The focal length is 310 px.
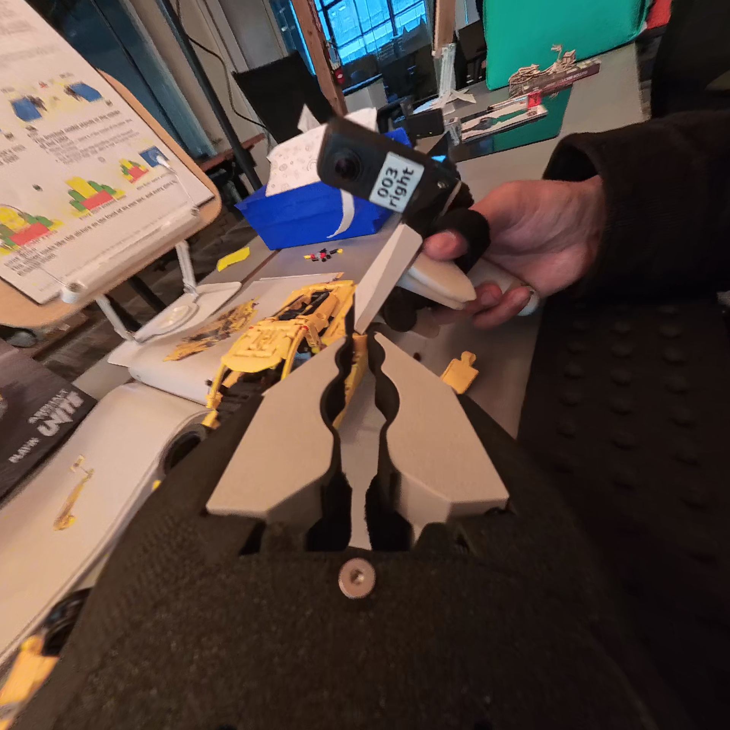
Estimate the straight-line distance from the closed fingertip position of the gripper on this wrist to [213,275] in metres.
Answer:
0.648

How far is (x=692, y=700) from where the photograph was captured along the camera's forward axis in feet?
0.325

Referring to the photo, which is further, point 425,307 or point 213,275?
point 213,275

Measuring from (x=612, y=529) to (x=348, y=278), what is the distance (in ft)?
1.274

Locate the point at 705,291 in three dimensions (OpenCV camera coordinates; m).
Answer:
(0.224, -0.048, 0.201)

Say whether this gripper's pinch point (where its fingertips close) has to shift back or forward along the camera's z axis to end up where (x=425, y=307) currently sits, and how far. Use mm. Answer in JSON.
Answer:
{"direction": "forward", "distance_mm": 58}

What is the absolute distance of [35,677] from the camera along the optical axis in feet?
0.626

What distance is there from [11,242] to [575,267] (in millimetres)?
562

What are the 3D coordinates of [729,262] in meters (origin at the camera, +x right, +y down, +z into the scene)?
(0.222, -0.062, 0.187)

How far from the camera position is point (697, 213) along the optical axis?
17.6 centimetres

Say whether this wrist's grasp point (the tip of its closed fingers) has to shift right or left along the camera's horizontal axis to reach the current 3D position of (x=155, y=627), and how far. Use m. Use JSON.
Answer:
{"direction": "left", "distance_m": 0.030}

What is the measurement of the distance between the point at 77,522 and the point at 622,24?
154.0cm

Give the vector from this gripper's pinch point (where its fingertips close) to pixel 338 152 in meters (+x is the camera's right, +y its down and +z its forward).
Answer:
(-0.019, -0.140, 0.071)

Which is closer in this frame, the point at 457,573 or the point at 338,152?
the point at 457,573

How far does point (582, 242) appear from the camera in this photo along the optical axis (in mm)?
200

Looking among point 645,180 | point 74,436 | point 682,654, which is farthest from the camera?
point 74,436

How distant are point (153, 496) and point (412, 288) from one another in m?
0.144

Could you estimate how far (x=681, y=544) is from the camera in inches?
4.90

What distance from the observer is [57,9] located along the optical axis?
2.935 metres

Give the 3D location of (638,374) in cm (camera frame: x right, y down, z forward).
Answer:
(16.0, 0.6, 17.9)

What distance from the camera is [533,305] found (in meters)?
0.224

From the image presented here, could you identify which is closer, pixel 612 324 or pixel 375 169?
pixel 612 324

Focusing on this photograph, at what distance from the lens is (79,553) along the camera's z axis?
0.250 m

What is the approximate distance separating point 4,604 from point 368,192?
43.3 cm

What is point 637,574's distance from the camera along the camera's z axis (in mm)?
123

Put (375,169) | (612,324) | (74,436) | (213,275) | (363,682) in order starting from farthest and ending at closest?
(213,275) → (74,436) → (375,169) → (612,324) → (363,682)

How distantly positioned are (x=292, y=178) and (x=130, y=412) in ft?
1.669
